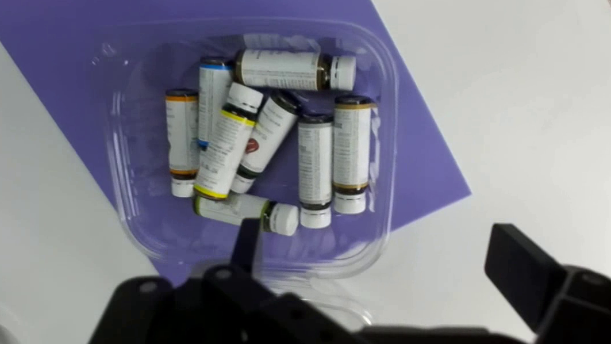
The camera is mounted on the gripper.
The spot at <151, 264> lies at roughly 37.2 centimeters from the camera.
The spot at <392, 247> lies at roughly 32.1 centimeters from the camera.
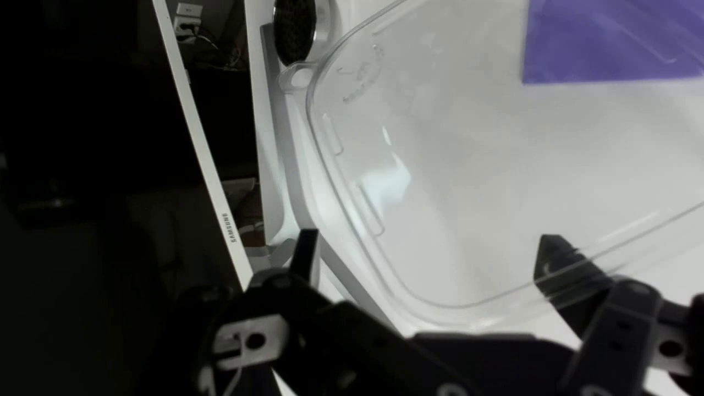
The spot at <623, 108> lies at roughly 22.8 centimeters from the camera.
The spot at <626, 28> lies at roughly 22.0 centimeters from the camera.
